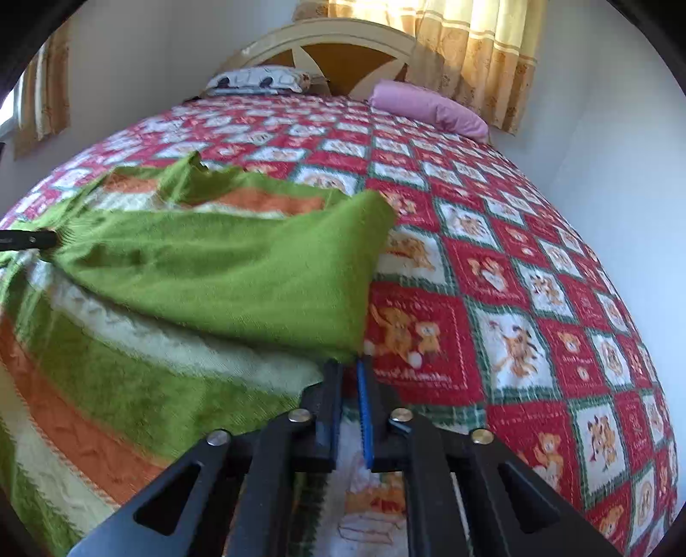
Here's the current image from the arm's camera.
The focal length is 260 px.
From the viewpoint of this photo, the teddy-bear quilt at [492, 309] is twenty centimetres away.
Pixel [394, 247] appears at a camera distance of twenty-three centimetres.
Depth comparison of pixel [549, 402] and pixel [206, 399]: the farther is pixel [549, 402].
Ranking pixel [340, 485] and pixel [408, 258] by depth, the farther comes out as pixel [408, 258].
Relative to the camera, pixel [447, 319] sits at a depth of eighteen centimetres.
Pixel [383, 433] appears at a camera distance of seven centimetres.
